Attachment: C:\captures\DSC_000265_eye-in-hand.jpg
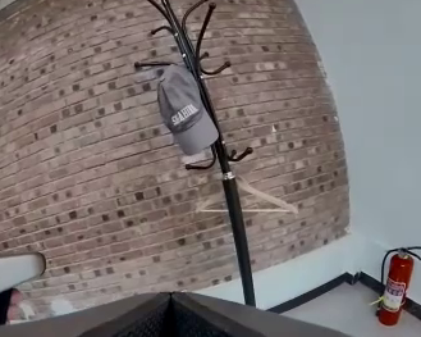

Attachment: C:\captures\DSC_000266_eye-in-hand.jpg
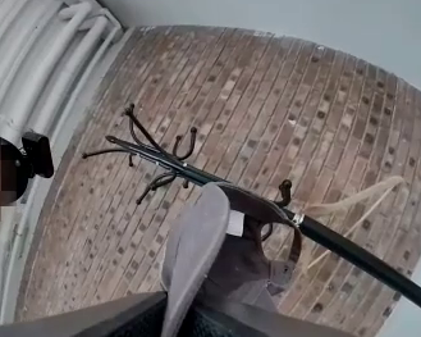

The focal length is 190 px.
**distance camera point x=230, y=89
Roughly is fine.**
Roughly 1036 millimeters.

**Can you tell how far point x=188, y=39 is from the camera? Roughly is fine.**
Roughly 1242 millimeters.

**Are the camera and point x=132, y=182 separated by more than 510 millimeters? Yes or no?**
Yes.

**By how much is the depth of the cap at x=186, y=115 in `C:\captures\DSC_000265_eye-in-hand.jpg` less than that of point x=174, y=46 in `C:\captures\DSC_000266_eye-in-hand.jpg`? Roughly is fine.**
701 millimeters.

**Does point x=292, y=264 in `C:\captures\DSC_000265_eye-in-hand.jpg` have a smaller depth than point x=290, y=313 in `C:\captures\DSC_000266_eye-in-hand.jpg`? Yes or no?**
No.

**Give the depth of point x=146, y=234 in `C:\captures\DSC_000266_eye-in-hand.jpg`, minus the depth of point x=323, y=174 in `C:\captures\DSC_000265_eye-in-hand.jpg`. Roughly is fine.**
-286 millimeters.

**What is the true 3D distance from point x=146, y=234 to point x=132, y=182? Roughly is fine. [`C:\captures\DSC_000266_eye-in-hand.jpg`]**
Roughly 307 millimeters.

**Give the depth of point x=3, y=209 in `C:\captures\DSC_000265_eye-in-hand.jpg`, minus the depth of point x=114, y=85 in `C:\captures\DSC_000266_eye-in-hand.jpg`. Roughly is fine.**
-608 millimeters.

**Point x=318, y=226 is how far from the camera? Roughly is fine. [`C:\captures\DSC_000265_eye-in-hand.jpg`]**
Roughly 1206 millimeters.

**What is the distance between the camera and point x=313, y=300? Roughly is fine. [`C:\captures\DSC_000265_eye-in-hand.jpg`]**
Roughly 1093 millimeters.

